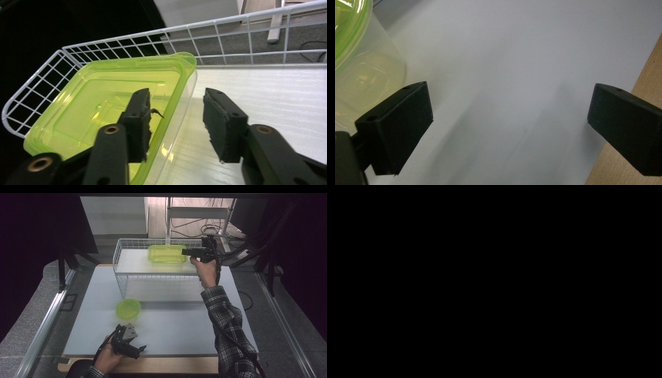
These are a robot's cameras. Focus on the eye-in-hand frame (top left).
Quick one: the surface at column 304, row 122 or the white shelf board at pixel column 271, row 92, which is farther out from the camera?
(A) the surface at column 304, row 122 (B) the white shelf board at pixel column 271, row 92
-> B
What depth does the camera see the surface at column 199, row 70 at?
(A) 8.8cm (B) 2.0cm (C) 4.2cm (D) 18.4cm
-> D
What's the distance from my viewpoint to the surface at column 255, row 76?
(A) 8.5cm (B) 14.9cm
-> B
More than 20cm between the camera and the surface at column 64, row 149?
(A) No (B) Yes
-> A
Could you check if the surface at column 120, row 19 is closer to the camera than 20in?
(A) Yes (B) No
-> B
